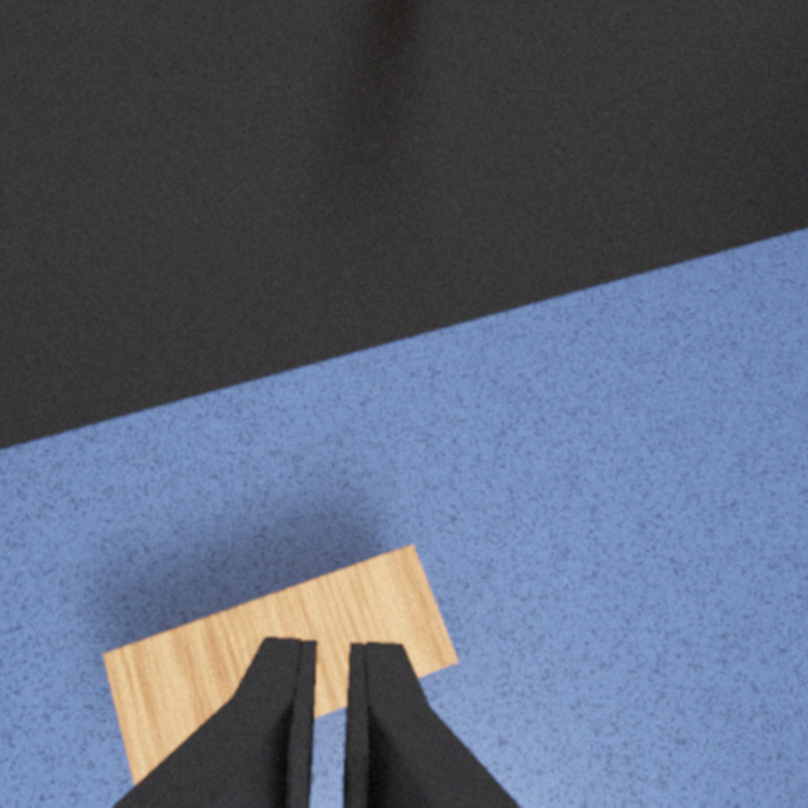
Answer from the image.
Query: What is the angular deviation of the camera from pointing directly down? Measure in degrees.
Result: 22
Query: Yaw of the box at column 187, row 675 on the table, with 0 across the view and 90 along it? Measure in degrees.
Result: 22
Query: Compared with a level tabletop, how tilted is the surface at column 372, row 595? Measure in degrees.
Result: 0
